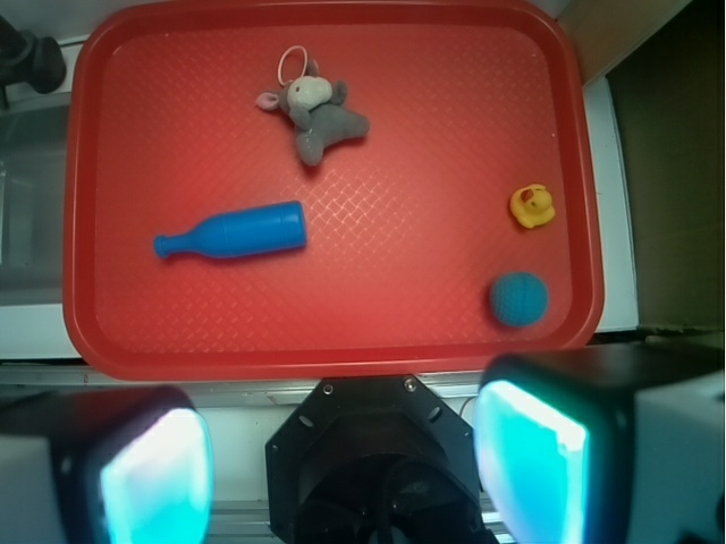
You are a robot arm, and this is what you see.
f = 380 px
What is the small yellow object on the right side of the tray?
It is a yellow toy duck.

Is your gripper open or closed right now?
My gripper is open, with its two fingers spread wide apart.

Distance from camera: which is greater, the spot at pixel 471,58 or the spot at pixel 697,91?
The spot at pixel 471,58

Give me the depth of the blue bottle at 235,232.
10 in

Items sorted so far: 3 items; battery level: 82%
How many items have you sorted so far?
I have sorted 3 items so far.

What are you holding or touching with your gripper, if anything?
I am not holding anything, as the space between my fingers is empty.

